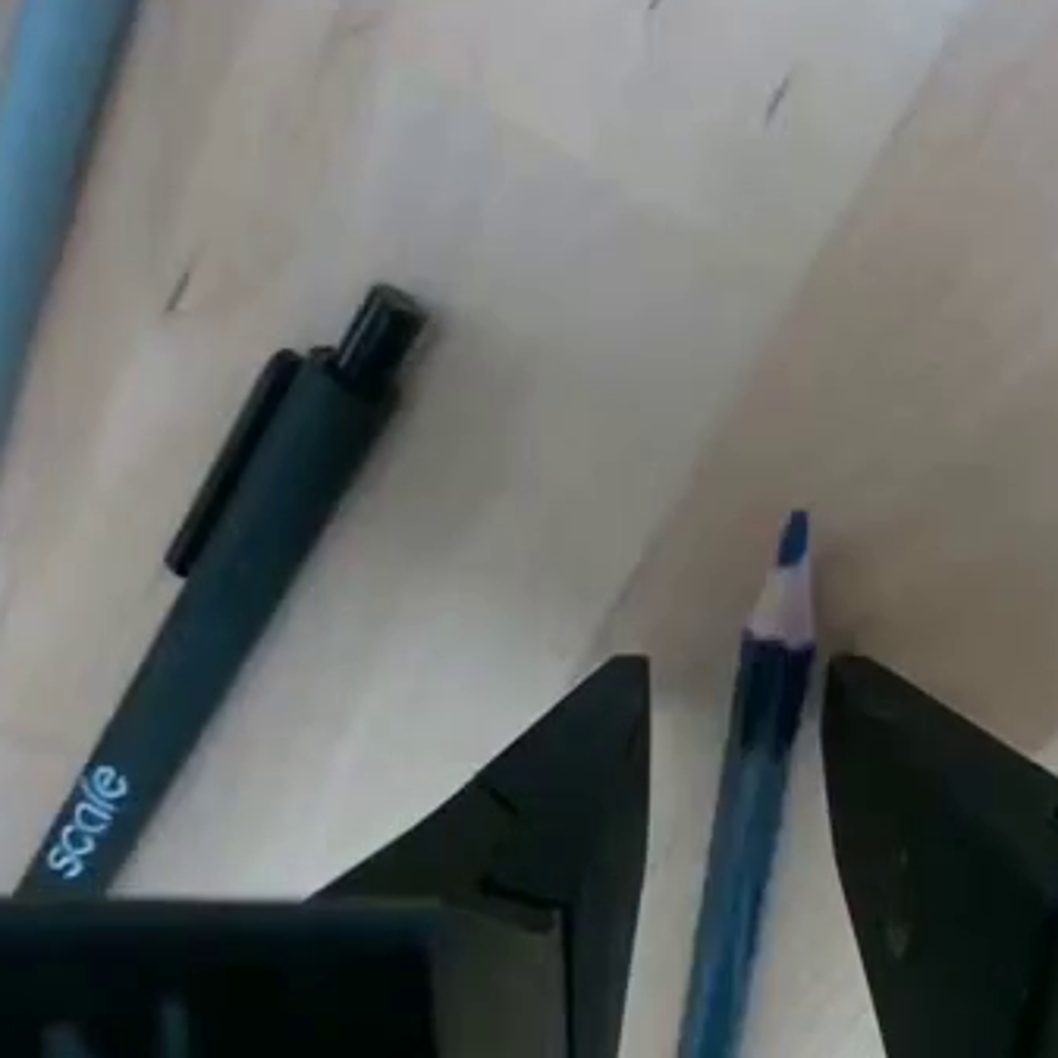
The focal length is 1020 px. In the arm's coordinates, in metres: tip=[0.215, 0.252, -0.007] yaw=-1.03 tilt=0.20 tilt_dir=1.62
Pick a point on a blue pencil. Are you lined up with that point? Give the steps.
Blue pencil: at (758, 729)
Where the gripper would land: (743, 711)
Gap right in the picture ≈ 0.003 m
Gap up in the picture ≈ -0.002 m
Picture right, in the arm's axes = (cos(yaw), sin(yaw)) = (cos(-1.03), sin(-1.03)) = (0.515, -0.857)
Picture up, in the arm's axes = (-sin(yaw), cos(yaw)) = (0.857, 0.515)
Move = gap right * picture right + gap up * picture up = 0.003 * (0.515, -0.857) + (-0.002) * (0.857, 0.515) = (0.000, -0.004) m
Goal = tip + move = (0.215, 0.252) + (0.000, -0.004) = (0.215, 0.248) m
Distance to move = sqrt(0.000^2 + (-0.004)^2) = 0.004 m
Lined up (within 0.02 m)? 0.004 < 0.02, so yes
